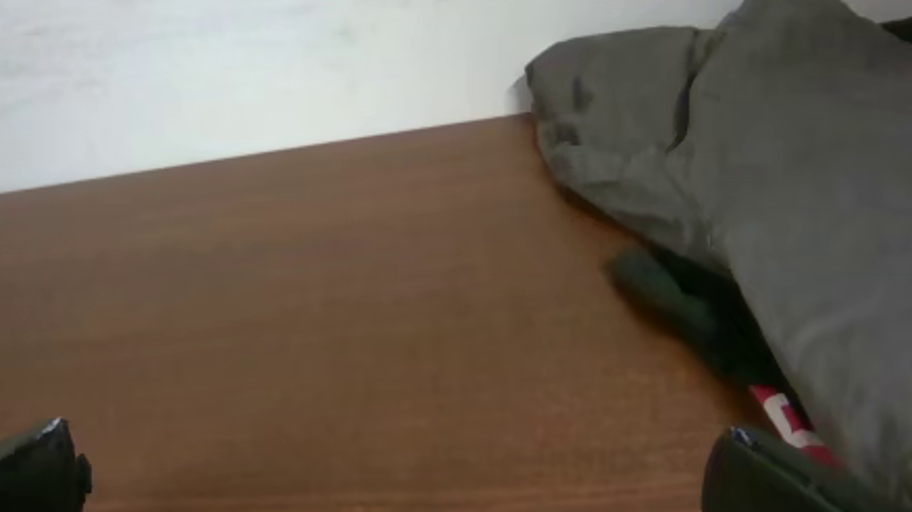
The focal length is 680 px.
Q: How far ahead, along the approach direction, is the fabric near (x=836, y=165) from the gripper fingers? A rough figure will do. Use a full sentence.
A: The forward distance from the fingertips along the gripper's pointing direction to the fabric near (x=836, y=165) is 10 inches.
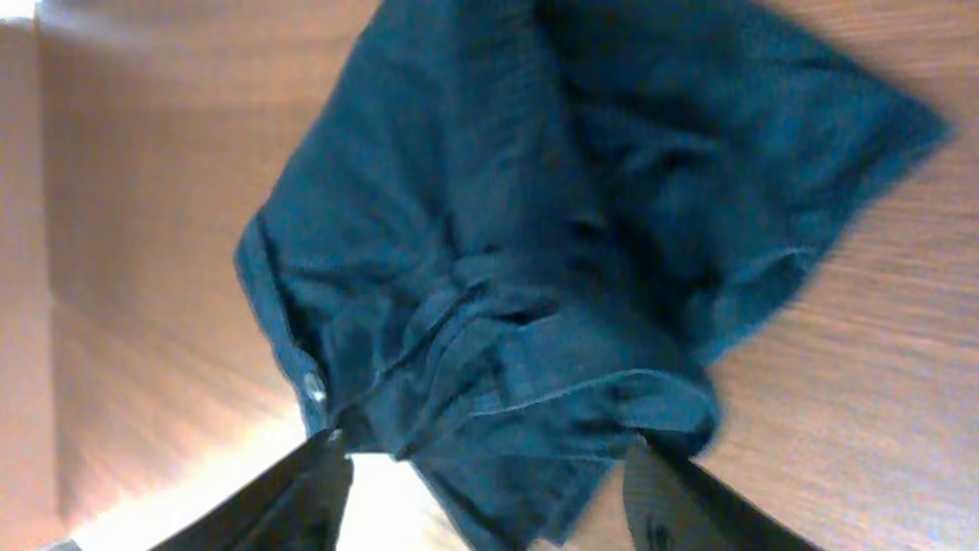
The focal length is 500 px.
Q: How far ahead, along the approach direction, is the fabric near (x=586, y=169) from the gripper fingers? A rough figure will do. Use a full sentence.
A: The forward distance from the fingertips along the gripper's pointing direction to the fabric near (x=586, y=169) is 6 inches.
